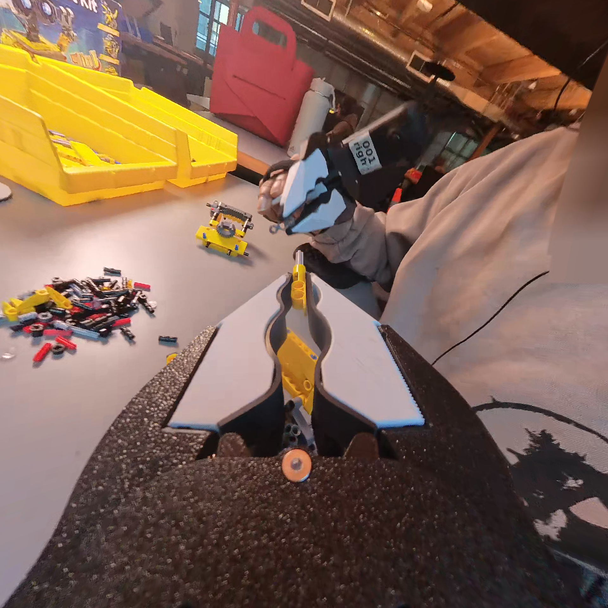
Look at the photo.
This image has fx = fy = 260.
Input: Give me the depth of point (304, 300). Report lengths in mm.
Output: approx. 128 millimeters
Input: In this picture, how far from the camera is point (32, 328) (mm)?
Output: approx. 197 millimeters
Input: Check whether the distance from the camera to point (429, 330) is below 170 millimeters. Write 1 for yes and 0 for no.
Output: 0
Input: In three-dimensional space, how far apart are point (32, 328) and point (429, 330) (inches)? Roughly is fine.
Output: approx. 14 inches
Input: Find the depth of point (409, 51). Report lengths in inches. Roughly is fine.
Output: approx. 196 inches
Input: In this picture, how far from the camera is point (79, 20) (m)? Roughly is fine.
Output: approx. 0.47 meters
